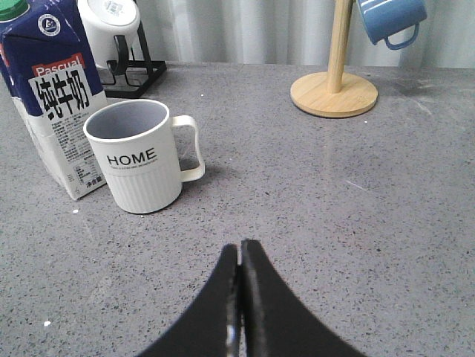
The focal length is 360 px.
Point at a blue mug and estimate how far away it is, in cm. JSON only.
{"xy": [387, 18], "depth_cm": 43.2}
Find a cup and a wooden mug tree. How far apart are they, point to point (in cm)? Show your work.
Cup: pixel (134, 180), depth ≈ 35.3 cm
Wooden mug tree: pixel (334, 93), depth ≈ 53.8 cm
Gap across the image ≈ 27.1 cm
Depth gap = 53.8 − 35.3 = 18.5 cm
Total distance = √(gap across the image² + depth gap²) = √(27.1² + 18.5²) = 32.8 cm
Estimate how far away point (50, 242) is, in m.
0.37
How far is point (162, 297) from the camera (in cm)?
30.5
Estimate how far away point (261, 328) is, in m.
0.07
